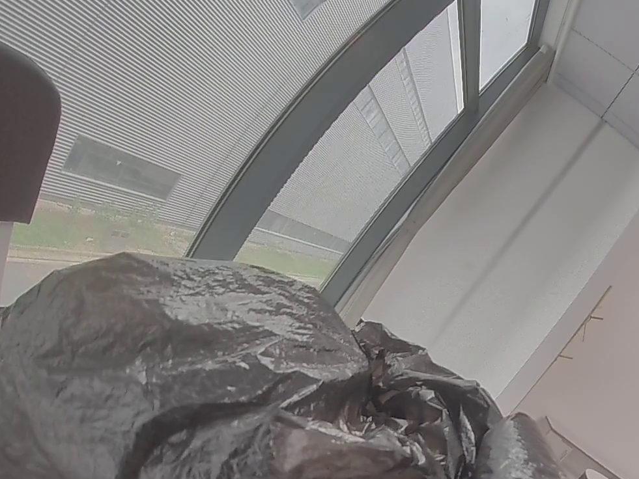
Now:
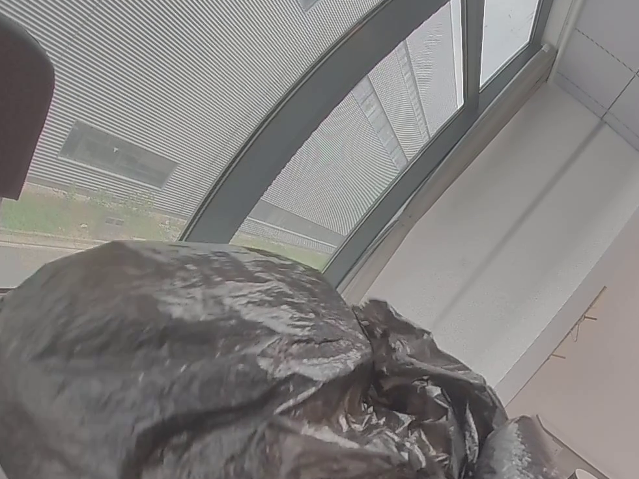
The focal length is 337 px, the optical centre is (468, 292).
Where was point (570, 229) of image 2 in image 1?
[573, 229]
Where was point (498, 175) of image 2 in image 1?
[500, 177]
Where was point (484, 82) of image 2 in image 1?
[484, 86]
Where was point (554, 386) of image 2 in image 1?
[562, 387]
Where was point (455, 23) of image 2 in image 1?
[453, 27]
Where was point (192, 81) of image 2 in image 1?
[194, 95]
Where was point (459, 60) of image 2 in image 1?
[458, 64]
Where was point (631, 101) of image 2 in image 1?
[631, 100]
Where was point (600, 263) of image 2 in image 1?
[605, 263]
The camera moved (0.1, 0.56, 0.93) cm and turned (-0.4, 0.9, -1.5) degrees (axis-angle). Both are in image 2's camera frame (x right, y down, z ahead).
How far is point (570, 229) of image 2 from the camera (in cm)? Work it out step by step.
Match in image 1: (573, 229)
Lens distortion: small
Without the rotation = (573, 229) rotated by (0.4, -0.9, 1.5) degrees = (569, 230)
Parallax in x = 569 - 570 = -1 px, too small to triangulate
Depth by eye ≈ 284.0 cm
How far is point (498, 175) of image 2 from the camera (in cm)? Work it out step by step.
Match in image 1: (500, 177)
Lens distortion: small
Without the rotation = (500, 177) rotated by (0.4, -0.9, 1.5) degrees = (498, 175)
Parallax in x = 498 - 498 = 0 px, too small to triangulate
Depth by eye ≈ 284.8 cm
